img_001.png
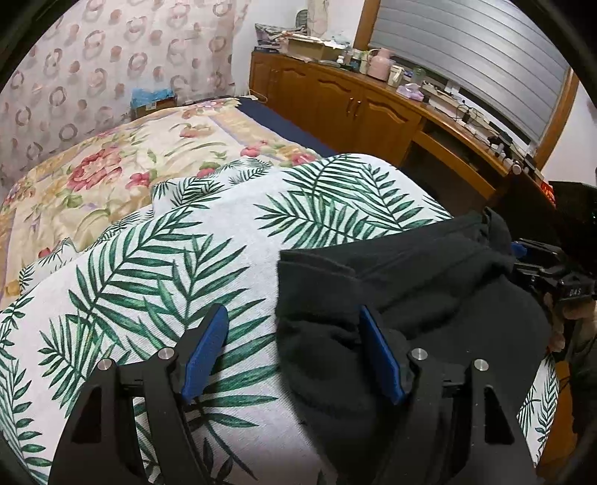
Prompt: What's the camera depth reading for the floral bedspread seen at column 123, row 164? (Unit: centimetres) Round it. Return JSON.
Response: {"value_cm": 56}

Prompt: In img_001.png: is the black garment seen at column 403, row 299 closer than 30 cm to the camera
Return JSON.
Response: {"value": true}

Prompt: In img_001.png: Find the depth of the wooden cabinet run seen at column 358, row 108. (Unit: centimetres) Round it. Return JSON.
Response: {"value_cm": 102}

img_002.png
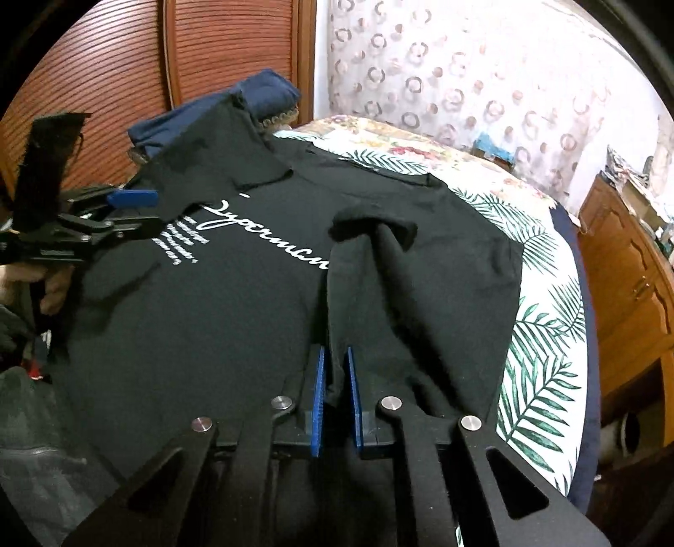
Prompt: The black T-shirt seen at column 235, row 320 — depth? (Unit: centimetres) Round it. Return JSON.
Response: {"value_cm": 17}

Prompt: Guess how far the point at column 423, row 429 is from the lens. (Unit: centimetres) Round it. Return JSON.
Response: {"value_cm": 6}

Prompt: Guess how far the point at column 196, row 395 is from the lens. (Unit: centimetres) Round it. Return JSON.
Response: {"value_cm": 13}

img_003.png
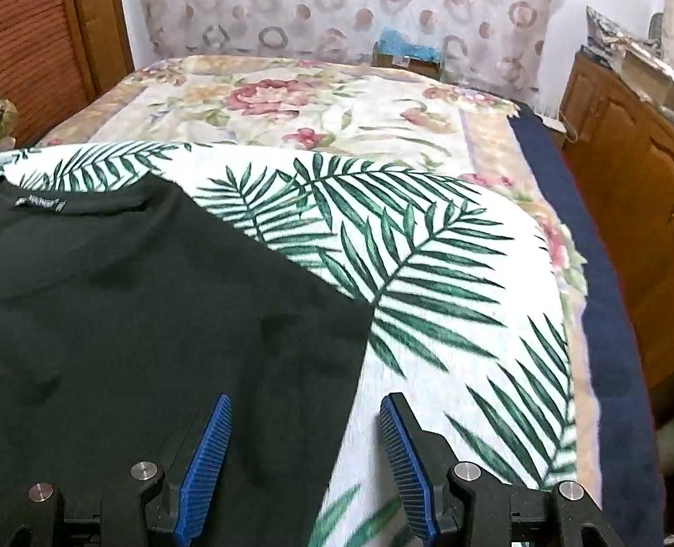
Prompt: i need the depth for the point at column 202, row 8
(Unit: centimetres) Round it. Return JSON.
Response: {"value_cm": 146}

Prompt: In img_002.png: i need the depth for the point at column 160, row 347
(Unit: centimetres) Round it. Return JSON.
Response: {"value_cm": 15}

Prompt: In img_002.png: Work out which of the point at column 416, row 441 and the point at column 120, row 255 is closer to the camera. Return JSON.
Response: {"value": "point at column 416, row 441"}

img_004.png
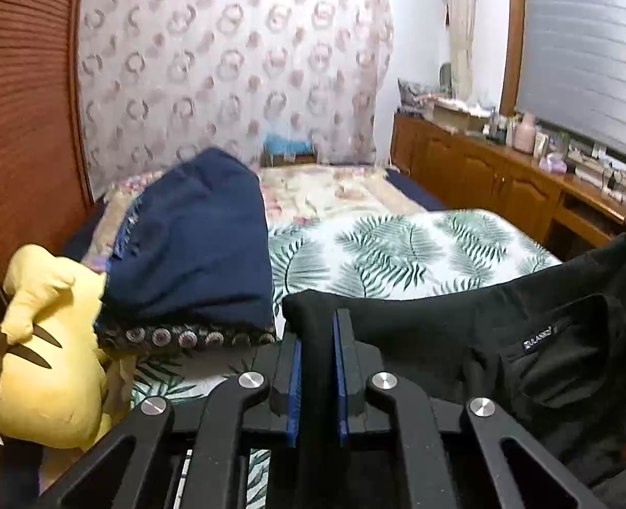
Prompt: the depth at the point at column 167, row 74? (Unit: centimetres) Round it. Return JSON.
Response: {"value_cm": 156}

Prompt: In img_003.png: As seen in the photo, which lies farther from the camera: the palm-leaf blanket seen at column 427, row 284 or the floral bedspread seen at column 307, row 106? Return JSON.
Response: {"value": "floral bedspread"}

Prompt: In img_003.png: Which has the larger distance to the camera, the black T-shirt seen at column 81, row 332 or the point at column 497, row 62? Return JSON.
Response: {"value": "point at column 497, row 62"}

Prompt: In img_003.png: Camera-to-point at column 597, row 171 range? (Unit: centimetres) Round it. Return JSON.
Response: {"value_cm": 123}

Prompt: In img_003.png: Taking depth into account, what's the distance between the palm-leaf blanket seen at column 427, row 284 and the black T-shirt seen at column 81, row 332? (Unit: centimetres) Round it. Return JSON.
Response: {"value_cm": 15}

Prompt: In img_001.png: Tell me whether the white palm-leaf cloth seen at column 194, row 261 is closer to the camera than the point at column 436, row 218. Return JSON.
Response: {"value": true}

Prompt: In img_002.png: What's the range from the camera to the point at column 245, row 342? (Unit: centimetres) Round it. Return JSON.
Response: {"value_cm": 16}

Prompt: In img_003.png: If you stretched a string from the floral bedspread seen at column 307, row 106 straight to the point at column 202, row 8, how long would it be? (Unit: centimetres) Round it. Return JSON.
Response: {"value_cm": 125}

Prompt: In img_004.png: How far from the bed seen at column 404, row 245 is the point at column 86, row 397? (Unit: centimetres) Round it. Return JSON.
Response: {"value_cm": 53}

